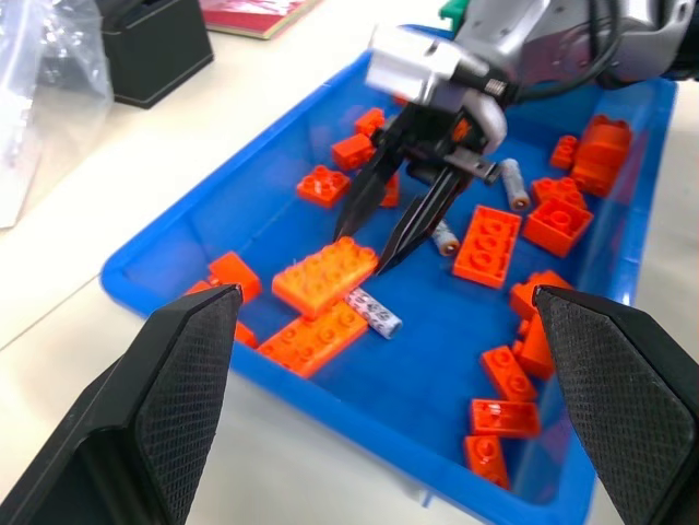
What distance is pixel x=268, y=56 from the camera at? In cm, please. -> 49.8 cm.
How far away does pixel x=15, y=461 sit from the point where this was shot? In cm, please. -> 21.1 cm.
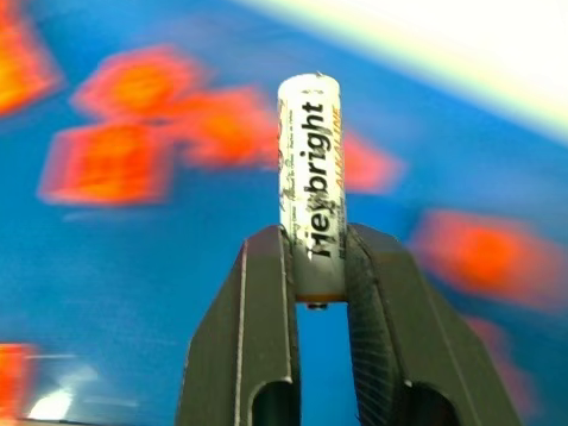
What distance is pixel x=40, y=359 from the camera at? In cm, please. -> 15.3 cm.
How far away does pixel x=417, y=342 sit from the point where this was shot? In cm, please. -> 6.5 cm.
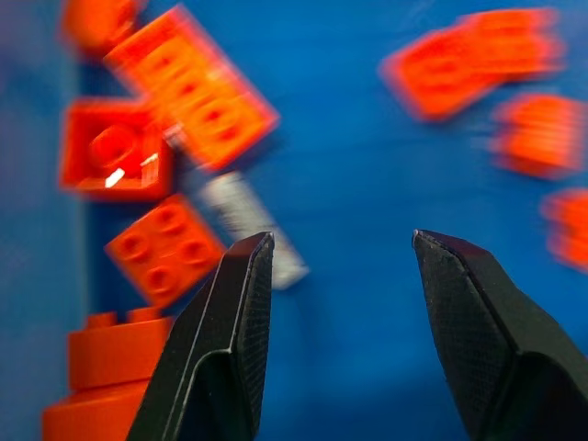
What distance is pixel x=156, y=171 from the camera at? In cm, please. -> 12.6 cm.
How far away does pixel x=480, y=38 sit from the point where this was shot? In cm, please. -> 16.4 cm.
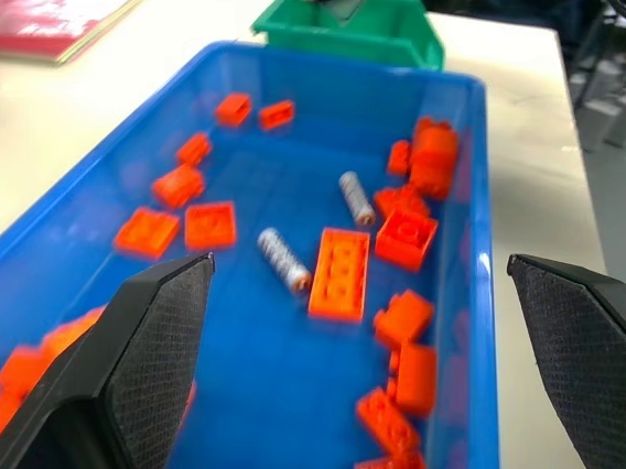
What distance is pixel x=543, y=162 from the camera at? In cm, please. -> 37.2 cm.
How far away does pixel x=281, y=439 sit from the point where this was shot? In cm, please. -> 19.9 cm.
